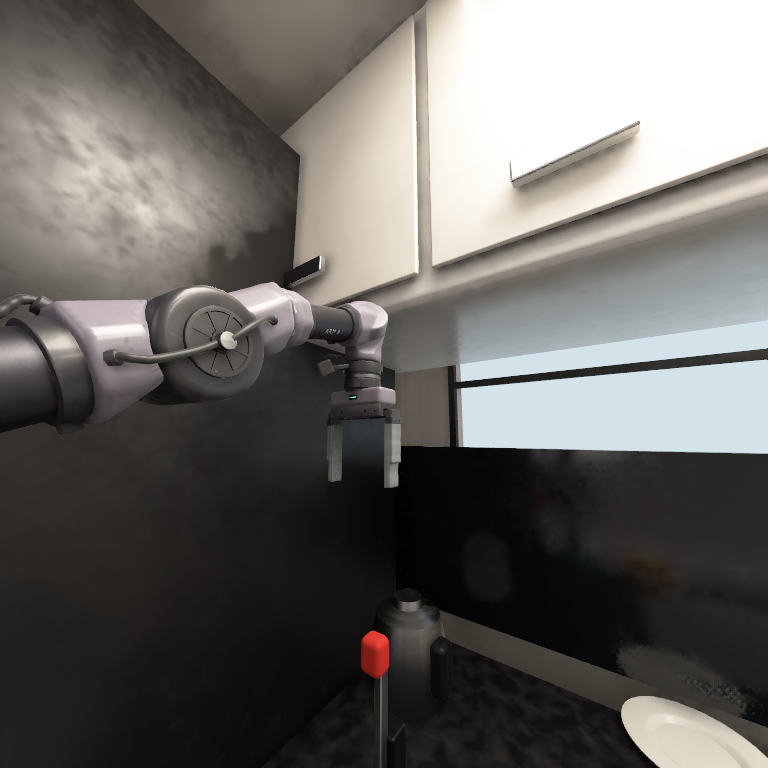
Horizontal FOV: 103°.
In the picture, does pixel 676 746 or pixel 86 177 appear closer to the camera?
pixel 86 177

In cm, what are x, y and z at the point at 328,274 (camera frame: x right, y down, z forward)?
(-13.7, -27.0, 75.0)

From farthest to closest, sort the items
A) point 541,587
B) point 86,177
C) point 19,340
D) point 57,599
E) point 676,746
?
point 541,587 > point 676,746 > point 86,177 > point 57,599 > point 19,340

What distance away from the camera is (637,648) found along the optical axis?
2.734 ft

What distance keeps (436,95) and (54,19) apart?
657 mm

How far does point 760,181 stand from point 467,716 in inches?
45.72

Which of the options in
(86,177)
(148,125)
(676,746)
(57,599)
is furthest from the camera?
(676,746)

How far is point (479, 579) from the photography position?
1.094 meters

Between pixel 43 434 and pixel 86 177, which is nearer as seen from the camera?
pixel 43 434

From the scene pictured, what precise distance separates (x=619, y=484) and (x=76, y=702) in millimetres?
1246

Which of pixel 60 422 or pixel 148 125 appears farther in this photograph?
pixel 148 125

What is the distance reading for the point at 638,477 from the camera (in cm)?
88.4

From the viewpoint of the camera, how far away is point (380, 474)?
1.071 m

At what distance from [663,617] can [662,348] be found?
2.616 ft

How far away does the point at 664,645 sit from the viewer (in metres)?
0.805

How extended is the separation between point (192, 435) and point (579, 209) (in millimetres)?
763

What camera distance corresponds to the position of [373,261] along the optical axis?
667 mm

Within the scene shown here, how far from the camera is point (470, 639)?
125.7 centimetres

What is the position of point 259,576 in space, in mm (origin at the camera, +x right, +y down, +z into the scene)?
(-277, 429, 679)

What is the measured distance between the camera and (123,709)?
0.478 m

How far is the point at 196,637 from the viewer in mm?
569

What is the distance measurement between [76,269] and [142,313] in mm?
433

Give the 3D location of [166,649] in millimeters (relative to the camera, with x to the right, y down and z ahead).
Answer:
(-379, 462, 530)
